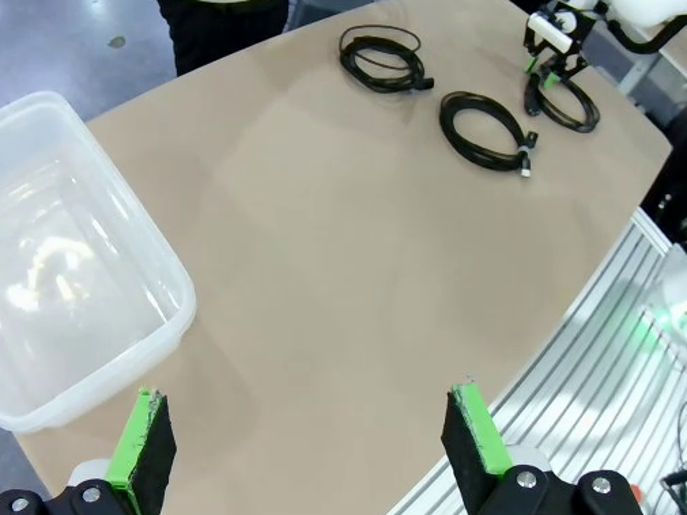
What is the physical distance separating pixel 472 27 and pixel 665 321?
2.265ft

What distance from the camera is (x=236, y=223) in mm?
559

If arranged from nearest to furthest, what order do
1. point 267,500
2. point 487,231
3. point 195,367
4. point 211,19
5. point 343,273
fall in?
point 267,500
point 195,367
point 343,273
point 487,231
point 211,19

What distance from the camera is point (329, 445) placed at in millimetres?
464

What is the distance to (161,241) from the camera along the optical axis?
1.338 ft

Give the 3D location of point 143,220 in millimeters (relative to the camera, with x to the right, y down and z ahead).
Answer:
(-177, -34, 413)

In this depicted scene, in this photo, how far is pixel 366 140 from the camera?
666mm

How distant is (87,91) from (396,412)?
1.822 meters

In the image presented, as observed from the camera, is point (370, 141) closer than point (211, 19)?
Yes

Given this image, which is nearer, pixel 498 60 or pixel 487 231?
pixel 487 231

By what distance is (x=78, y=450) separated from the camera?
400mm

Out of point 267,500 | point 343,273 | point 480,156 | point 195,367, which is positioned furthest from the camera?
point 480,156

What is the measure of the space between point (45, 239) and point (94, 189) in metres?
0.081

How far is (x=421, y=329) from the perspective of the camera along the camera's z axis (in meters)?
0.548

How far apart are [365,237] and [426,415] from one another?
0.219 meters

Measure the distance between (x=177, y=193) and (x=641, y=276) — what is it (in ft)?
2.857

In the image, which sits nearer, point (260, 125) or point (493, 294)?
point (493, 294)

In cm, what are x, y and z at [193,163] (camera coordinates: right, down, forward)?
(-18.5, -11.8, 58.7)

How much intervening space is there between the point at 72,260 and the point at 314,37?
1.716 ft

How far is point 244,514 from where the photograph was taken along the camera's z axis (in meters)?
0.412

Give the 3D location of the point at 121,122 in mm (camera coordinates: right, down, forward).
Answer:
(-292, -182, 595)

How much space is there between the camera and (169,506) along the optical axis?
1.311 ft

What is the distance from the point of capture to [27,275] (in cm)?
45.7
